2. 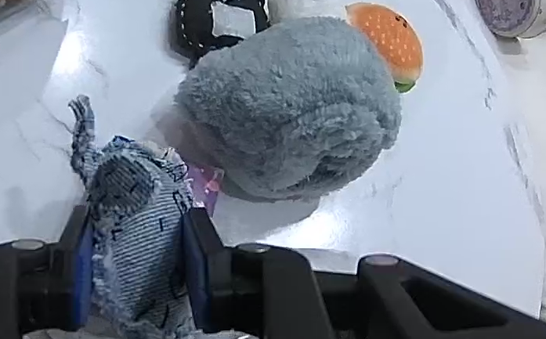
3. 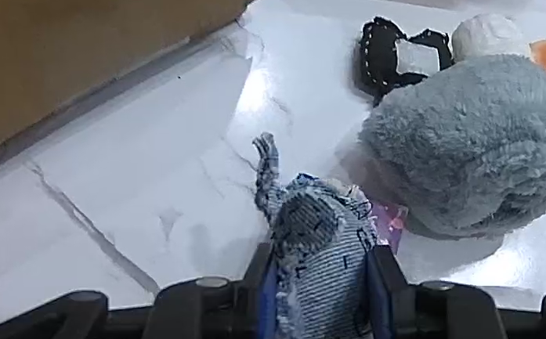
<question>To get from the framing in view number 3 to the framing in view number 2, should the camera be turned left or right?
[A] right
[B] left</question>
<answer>[A] right</answer>
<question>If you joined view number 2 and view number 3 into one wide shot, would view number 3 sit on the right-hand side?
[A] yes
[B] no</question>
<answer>[B] no</answer>
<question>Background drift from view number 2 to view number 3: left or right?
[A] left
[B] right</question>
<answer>[B] right</answer>
